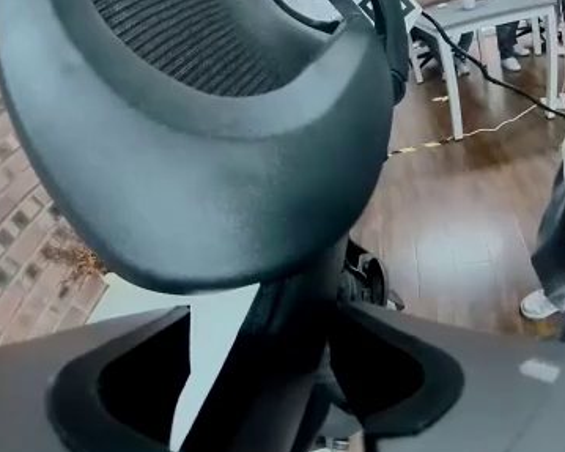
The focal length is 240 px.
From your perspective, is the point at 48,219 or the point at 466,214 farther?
the point at 466,214

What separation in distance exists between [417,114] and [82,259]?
2285mm

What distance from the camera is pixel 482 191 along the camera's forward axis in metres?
1.059

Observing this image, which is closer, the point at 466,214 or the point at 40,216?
the point at 40,216

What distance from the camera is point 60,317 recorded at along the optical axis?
0.513 metres

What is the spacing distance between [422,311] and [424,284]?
122 millimetres

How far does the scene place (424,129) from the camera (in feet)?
5.076

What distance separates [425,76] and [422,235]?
76.79 inches

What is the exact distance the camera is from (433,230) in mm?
1106

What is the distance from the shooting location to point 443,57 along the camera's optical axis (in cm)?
97.7

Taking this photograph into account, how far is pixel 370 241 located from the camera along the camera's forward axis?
125.7cm

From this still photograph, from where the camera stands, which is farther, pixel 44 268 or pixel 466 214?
pixel 466 214

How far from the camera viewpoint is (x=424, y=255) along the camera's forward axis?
106.2 cm

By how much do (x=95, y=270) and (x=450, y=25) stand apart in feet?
6.090

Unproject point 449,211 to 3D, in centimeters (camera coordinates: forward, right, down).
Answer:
(111.1, 86.5, -5.2)

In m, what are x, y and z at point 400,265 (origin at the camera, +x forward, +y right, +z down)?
(1.100, 0.567, 0.198)

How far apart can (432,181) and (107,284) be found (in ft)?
5.315

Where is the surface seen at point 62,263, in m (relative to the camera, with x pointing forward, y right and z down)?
(0.534, -0.637, 0.134)

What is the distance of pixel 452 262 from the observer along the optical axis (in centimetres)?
97.2

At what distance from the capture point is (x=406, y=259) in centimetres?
109.9

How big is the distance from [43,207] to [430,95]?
263.7 cm
